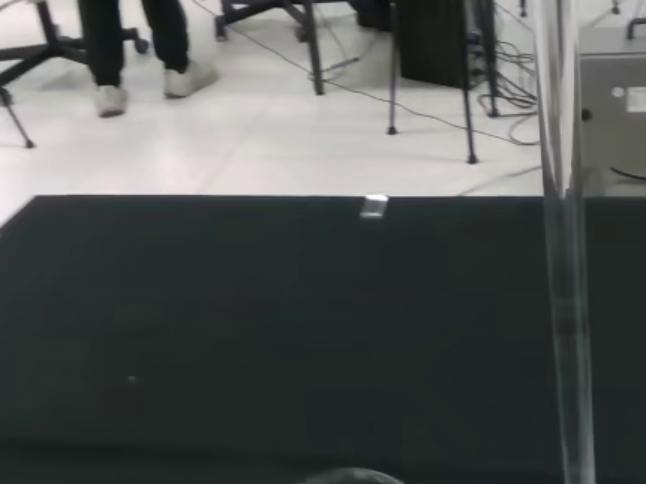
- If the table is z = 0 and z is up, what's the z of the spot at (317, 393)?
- 0 mm
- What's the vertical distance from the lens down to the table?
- 380 mm
